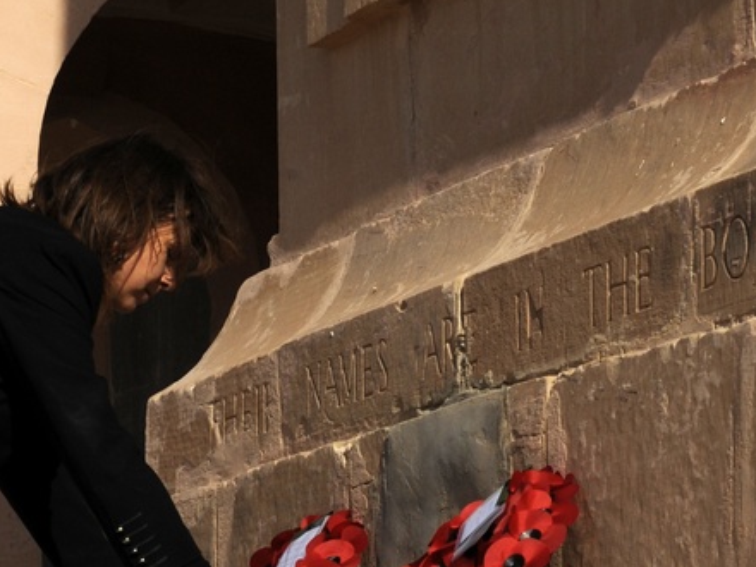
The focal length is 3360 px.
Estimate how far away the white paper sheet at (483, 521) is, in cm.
611.7
